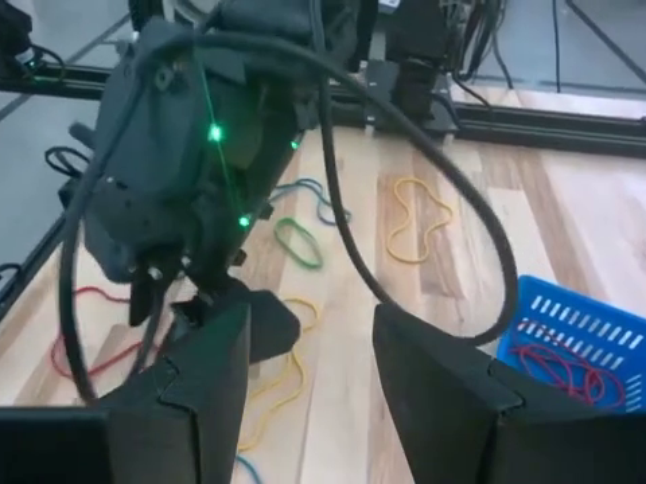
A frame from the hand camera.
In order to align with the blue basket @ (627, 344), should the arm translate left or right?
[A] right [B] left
A
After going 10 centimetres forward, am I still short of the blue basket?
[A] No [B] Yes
B
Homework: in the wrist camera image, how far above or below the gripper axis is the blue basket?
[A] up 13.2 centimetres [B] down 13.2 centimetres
B
